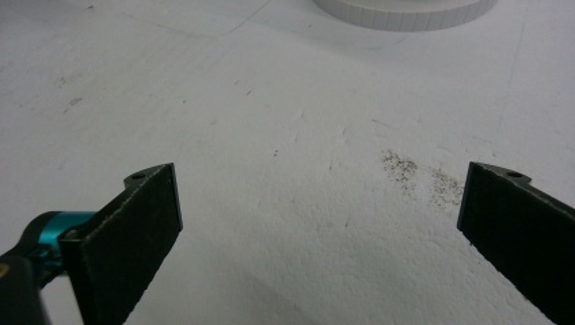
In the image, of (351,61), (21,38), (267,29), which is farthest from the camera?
(21,38)

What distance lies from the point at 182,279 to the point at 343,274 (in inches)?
2.88

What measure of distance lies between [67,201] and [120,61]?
0.126 metres

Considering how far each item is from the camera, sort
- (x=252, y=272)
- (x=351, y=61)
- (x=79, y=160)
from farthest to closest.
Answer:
(x=351, y=61), (x=79, y=160), (x=252, y=272)

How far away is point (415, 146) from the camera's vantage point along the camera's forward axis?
0.540ft

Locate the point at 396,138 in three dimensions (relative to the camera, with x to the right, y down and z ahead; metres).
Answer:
(0.063, -0.013, 0.169)

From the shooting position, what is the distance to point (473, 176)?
0.281 ft

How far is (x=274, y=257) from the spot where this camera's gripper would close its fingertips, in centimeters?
4.7

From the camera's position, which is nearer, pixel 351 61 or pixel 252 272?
pixel 252 272

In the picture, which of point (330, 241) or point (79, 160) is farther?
point (79, 160)

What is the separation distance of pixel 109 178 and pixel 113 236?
125 millimetres

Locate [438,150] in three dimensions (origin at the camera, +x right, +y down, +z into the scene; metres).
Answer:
(0.084, -0.006, 0.162)

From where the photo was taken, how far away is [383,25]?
8.92 inches

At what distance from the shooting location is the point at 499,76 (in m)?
0.190

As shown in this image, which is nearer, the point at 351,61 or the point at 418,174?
the point at 418,174

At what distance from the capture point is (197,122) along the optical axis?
18.9 centimetres

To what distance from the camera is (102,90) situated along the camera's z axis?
21.6cm

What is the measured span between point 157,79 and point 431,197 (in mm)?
198

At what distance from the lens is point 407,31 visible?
0.739ft

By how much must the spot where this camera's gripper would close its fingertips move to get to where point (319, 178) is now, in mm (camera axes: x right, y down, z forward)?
(8, 2, 46)

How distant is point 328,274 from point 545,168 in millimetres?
125

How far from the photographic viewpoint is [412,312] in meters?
0.119

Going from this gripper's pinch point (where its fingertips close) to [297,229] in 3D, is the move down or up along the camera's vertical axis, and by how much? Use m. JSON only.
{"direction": "down", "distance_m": 0.026}

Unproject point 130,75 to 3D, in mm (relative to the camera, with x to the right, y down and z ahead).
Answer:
(-119, -66, 223)

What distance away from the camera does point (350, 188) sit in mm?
154

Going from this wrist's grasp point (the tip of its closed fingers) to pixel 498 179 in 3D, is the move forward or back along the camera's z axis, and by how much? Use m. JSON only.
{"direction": "back", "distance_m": 0.035}

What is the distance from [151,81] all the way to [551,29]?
0.966 ft
